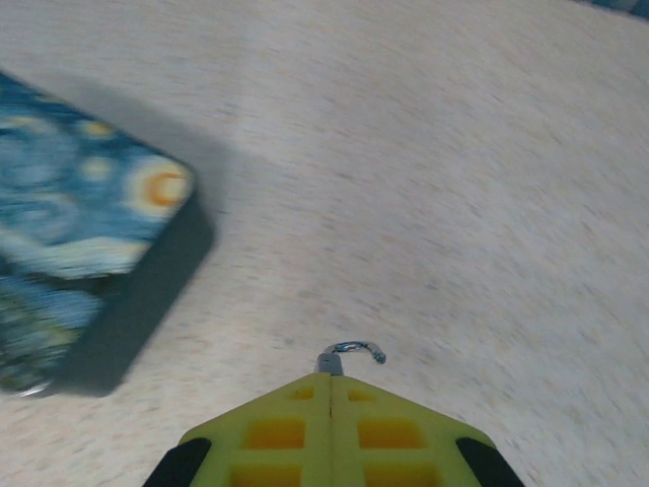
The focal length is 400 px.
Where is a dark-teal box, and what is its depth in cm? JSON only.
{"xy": [106, 233], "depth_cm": 18.9}
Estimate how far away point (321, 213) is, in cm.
28.5
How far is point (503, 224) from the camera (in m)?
0.292
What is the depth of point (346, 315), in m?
0.258
